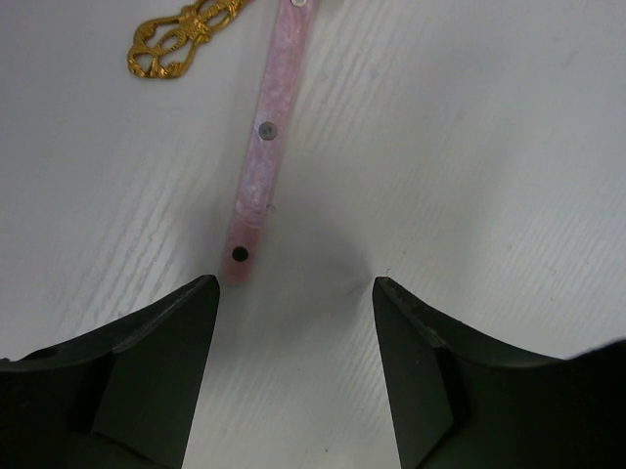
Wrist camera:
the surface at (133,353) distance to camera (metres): 0.079
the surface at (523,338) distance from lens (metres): 0.171
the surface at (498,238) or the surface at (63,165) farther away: surface at (498,238)
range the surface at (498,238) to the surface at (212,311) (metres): 0.120
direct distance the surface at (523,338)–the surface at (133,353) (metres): 0.163
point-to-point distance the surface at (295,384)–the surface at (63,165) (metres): 0.121
